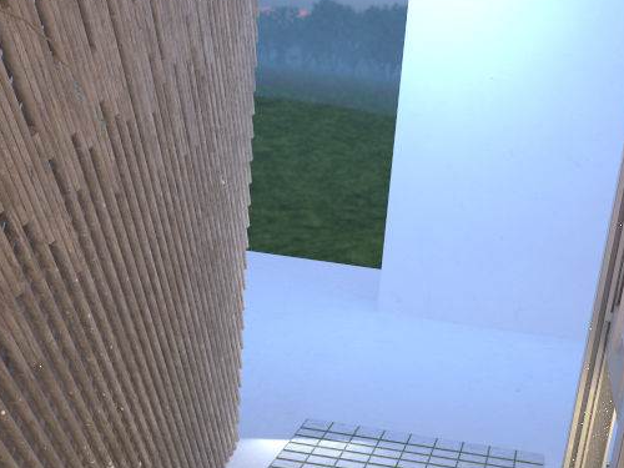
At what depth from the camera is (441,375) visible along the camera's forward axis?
326 inches

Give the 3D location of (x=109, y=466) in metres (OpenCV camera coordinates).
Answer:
(-0.69, 0.75, 3.45)

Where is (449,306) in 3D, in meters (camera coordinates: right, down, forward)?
(1.34, 0.68, 10.31)

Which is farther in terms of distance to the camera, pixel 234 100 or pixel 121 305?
pixel 234 100

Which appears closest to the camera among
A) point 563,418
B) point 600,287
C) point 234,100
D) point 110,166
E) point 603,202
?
point 110,166

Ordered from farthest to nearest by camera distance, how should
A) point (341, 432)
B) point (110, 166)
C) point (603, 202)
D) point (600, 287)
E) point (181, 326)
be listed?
point (603, 202) > point (341, 432) > point (181, 326) > point (600, 287) > point (110, 166)

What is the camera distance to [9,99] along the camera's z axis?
8.51ft

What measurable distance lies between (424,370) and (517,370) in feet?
2.84

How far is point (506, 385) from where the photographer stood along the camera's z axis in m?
8.16

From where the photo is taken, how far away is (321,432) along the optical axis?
652 cm

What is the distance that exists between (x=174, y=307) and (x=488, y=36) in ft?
21.0

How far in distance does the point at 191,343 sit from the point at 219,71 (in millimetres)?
1155

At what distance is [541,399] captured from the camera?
7.81 metres

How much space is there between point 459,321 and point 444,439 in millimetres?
3781

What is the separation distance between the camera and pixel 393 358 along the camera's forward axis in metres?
8.66

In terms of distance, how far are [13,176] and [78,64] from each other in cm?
55

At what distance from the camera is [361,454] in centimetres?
615

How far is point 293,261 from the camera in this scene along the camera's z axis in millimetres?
12955

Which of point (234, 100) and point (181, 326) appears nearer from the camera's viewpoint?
point (181, 326)

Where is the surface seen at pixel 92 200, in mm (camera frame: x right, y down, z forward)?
(-666, -79, 3425)

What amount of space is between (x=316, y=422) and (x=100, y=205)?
3699 mm

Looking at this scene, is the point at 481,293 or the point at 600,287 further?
the point at 481,293

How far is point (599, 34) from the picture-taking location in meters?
9.78
